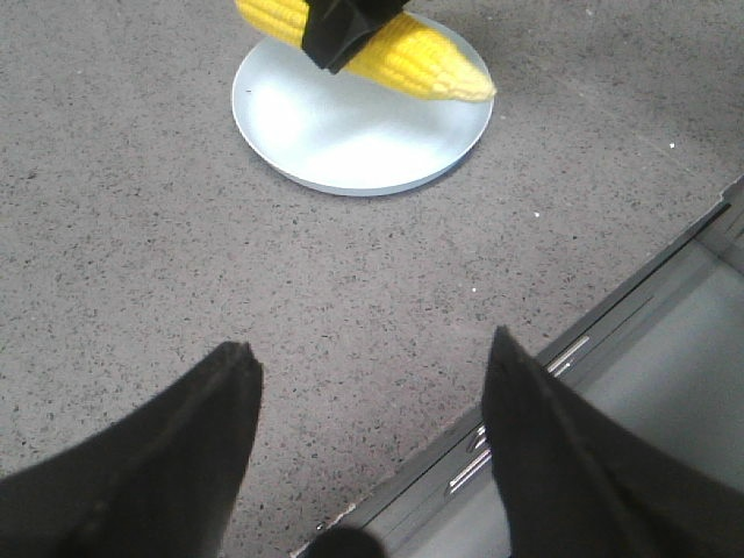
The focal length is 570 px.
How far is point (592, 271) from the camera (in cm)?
34.3
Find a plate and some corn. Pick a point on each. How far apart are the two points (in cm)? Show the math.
Plate: pixel (342, 134), depth ≈ 40.0 cm
Corn: pixel (409, 57), depth ≈ 33.5 cm
Gap across the image ≈ 5.3 cm
Depth gap = 40.0 - 33.5 = 6.5 cm
Straight-line distance = √(gap across the image² + depth gap²) = √(5.3² + 6.5²) = 8.4 cm
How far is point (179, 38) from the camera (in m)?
0.47
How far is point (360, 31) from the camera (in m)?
0.32
